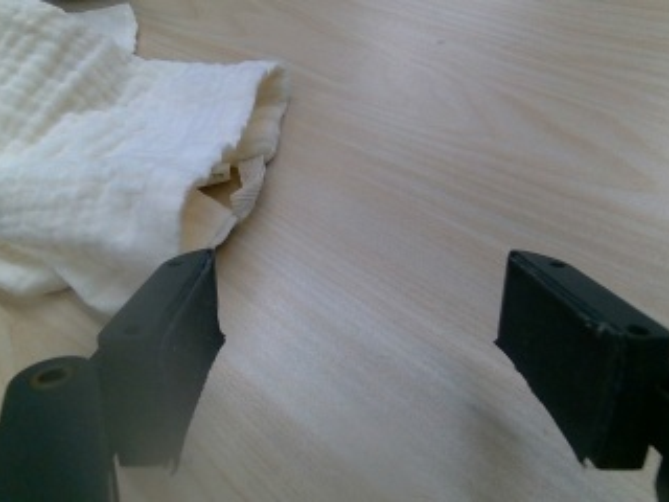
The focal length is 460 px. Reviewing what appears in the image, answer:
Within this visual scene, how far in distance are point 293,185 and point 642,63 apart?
6.03 inches

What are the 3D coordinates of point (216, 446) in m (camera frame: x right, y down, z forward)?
(-0.032, 0.053, 0.122)

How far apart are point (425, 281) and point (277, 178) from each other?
7.1 cm

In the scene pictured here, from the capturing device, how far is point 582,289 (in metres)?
0.080

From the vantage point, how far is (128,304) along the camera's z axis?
2.94 inches

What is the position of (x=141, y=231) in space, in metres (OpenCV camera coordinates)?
(-0.055, -0.006, 0.127)

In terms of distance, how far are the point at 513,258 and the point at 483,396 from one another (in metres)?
0.046

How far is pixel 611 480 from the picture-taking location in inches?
4.26

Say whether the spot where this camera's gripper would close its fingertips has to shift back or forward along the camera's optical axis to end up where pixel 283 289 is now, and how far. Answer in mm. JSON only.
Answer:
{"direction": "forward", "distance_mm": 35}

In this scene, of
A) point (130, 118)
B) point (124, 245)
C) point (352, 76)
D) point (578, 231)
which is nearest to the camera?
point (124, 245)

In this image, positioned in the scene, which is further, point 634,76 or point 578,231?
point 634,76

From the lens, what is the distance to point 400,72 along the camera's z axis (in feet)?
0.675

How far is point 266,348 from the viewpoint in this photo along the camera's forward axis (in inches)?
5.37

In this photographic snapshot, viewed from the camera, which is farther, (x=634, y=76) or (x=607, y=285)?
(x=634, y=76)

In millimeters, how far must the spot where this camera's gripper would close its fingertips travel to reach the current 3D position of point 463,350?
41

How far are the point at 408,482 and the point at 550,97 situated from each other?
156mm

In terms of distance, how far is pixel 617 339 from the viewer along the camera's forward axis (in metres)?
0.067

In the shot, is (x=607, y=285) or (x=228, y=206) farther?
(x=228, y=206)

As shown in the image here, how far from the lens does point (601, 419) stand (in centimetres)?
7.1

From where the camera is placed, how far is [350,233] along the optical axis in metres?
0.157

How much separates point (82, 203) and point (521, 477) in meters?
0.146

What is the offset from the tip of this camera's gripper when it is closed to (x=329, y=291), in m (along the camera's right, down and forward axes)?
(-0.007, 0.004, 0.033)

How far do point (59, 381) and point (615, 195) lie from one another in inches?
6.55

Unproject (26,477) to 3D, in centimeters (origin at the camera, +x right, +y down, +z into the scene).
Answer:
(-3.3, 2.4, 4.7)

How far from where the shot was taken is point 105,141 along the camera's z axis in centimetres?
16.8

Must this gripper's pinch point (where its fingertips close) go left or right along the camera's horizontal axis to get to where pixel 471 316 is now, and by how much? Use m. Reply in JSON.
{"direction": "right", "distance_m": 0.036}

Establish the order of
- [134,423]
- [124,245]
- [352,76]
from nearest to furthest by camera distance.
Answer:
[134,423], [124,245], [352,76]
